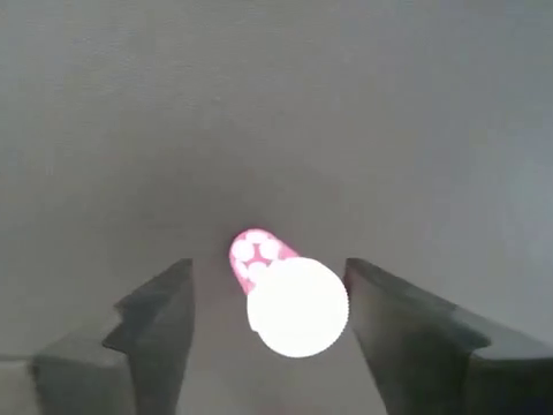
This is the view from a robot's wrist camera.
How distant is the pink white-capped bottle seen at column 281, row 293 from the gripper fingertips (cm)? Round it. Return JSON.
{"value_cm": 1}

